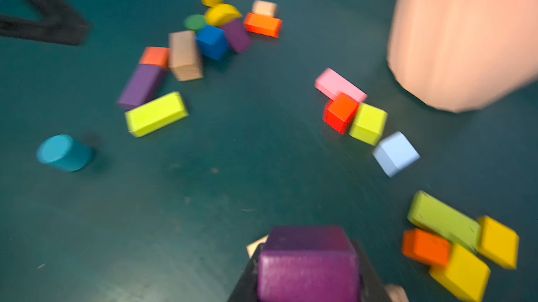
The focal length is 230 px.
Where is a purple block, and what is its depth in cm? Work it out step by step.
Pixel: (310, 263)
Endpoints: (258, 286), (359, 285)
Size in the image = √((359 − 258)² + (286 − 285)²) = 101 px
True size ≈ 3.0 cm
Distance from the camera = focal length × true size / size in the image = 230 × 3.0 / 101 = 6.8 cm
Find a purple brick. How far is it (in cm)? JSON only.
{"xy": [233, 29], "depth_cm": 34.6}
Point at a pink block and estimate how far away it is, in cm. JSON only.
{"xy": [331, 82], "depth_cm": 31.7}
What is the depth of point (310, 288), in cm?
6.8
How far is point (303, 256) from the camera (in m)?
0.070
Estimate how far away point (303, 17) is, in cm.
40.0
